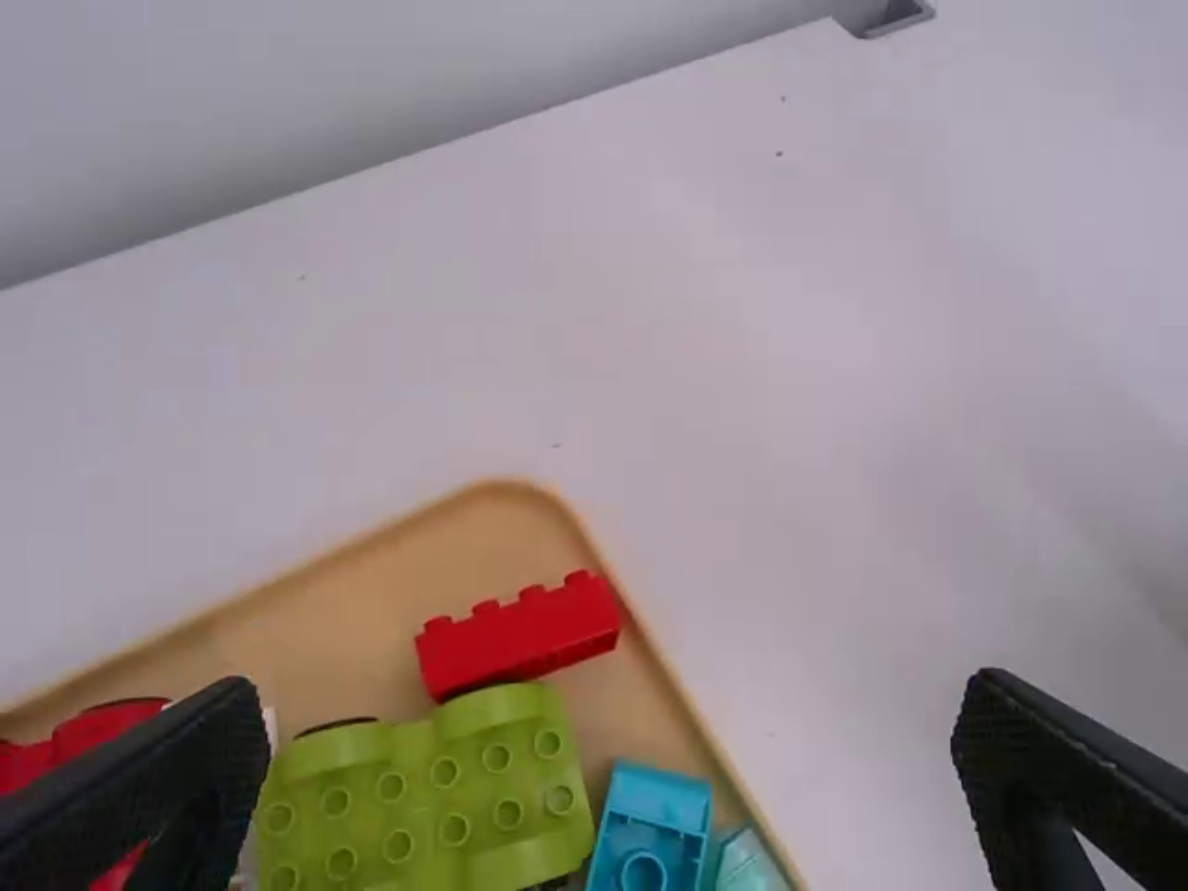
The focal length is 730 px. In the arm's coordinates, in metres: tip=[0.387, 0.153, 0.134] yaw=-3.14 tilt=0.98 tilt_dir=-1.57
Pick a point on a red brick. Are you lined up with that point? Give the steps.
Red brick: at (520, 635)
Spot straight below the gripper: (615, 805)
Gap right in the picture: about -0.030 m
Gap up in the picture: about 0.049 m
Picture right, in the arm's axes = (cos(yaw), sin(yaw)) = (cos(-3.14), sin(-3.14)) = (-1.000, -0.002)
Picture up, in the arm's axes = (-sin(yaw), cos(yaw)) = (0.002, -1.000)
Move = gap right * picture right + gap up * picture up = -0.030 * (-1.000, -0.002) + 0.049 * (0.002, -1.000) = (0.030, -0.049) m
Goal = tip + move = (0.387, 0.153) + (0.030, -0.049) = (0.417, 0.104) m
Length of the move = sqrt(0.030^2 + (-0.049)^2) = 0.057 m
Lined up (within 0.02 m)? 0.057 >= 0.02, so no
